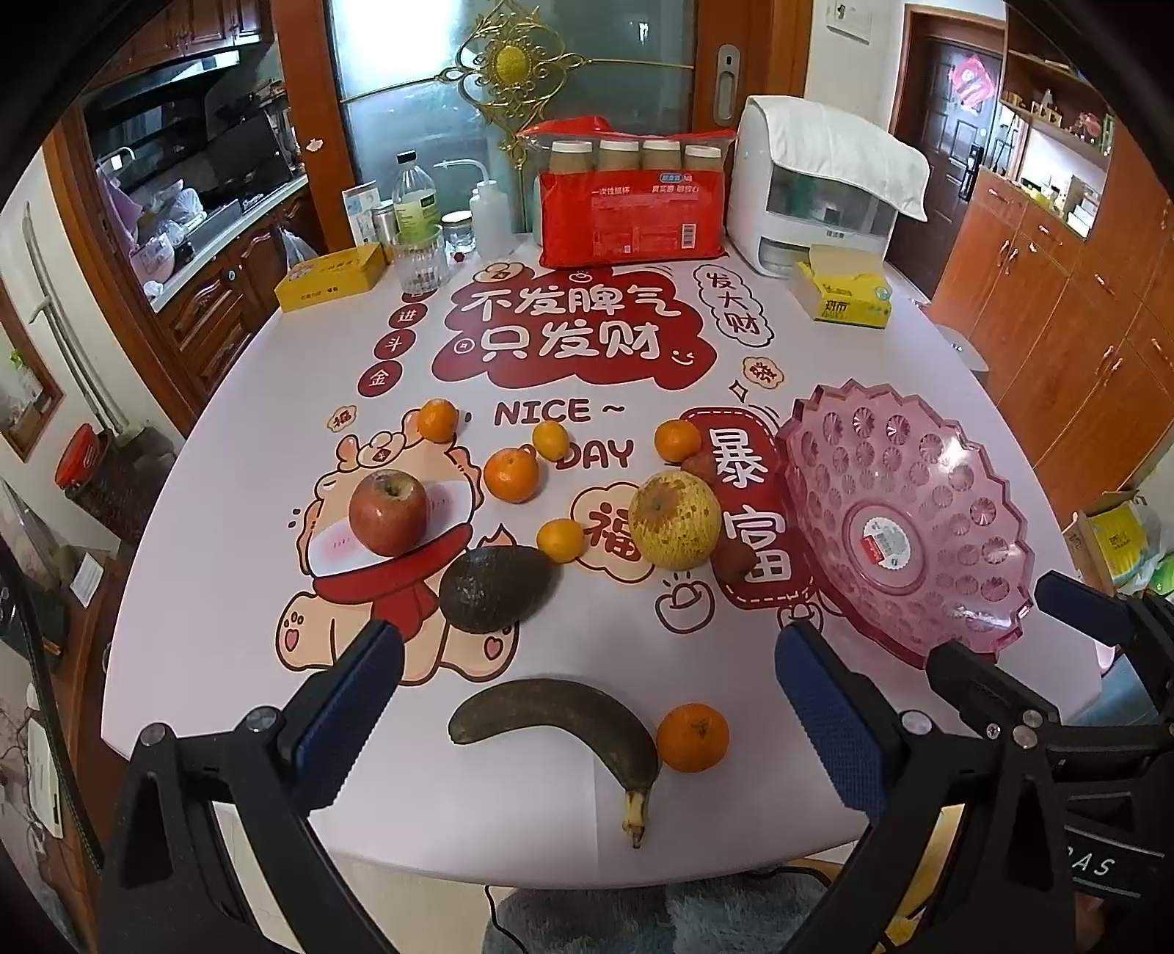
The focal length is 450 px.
### After rotating the image 360 degrees, does the yellow pear appear to the left of the dark avocado?
no

### If a finger tracing straight across the picture must touch the yellow pear before the dark avocado, does it start from the right or left?
right

### For someone standing behind the camera and facing the same way, is the orange @ (692, 736) to their right or left of the red apple?
right

### Starting at the red apple and applying the offset to the orange @ (692, 736) twice, on which side of the orange @ (692, 736) do you land, left or right?
right

### Pushing the yellow tissue box @ (844, 294) leftward: does that bring it nearer the image centre?
yes

